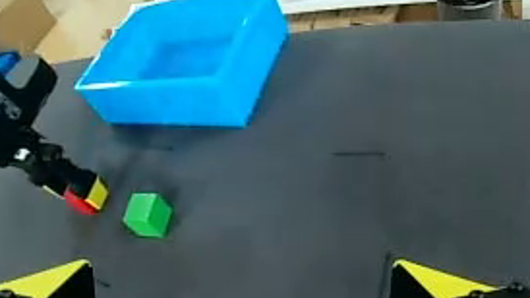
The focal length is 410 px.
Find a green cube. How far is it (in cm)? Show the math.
Position in the image: (147, 213)
Endpoints: (122, 215), (173, 215)
Span in pixels = 173 - 122 = 51 px
Real span ~ 4.7 cm
Distance = focal length * real span / span in pixels = 410 * 4.7 / 51 = 37.8 cm
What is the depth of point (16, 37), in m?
2.85
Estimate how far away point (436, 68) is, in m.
0.37
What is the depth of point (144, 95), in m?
0.43
